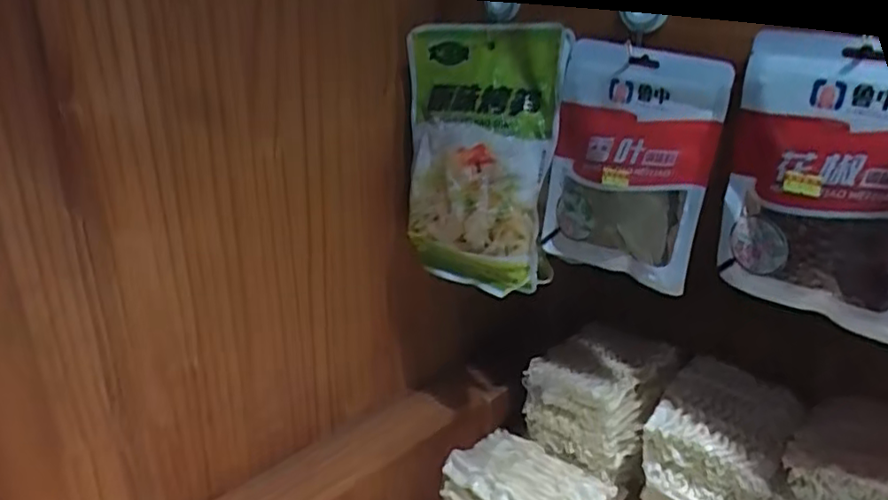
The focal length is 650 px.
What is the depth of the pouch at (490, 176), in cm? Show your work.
Endpoints: (497, 24), (497, 298)
Real size ~ 23.0 cm
Apparent size = 298 - 24 = 274 px
Depth = focal length * real size / apparent size = 650 * 23.0 / 274 = 54.6 cm
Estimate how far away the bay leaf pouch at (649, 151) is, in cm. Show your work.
Endpoints: (659, 50), (606, 270)
Real size ~ 17.1 cm
Apparent size = sqrt((659 - 606)**2 + (270 - 50)**2) = 226 px
Depth = focal length * real size / apparent size = 650 * 17.1 / 226 = 49.2 cm
